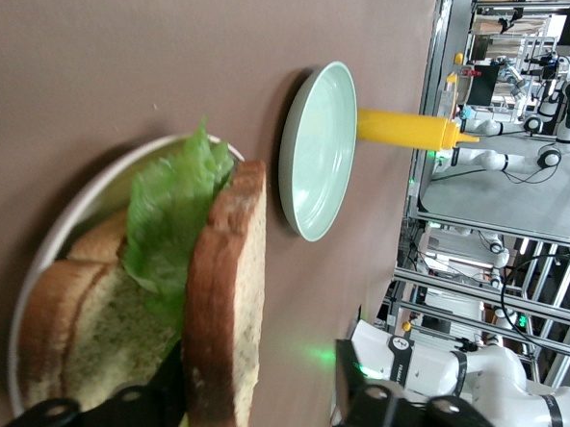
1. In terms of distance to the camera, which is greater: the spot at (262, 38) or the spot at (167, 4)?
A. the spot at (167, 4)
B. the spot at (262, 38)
B
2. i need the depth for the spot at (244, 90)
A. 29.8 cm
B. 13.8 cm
A
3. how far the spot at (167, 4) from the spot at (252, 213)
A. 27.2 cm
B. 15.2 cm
B
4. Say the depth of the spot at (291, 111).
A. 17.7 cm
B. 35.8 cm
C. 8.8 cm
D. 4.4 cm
B
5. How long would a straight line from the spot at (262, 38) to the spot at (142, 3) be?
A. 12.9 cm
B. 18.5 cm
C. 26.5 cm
A
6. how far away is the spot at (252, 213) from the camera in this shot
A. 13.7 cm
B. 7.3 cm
A
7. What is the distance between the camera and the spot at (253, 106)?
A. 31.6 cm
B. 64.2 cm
A
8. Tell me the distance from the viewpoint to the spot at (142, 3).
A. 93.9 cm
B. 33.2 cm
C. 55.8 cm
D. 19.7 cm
D
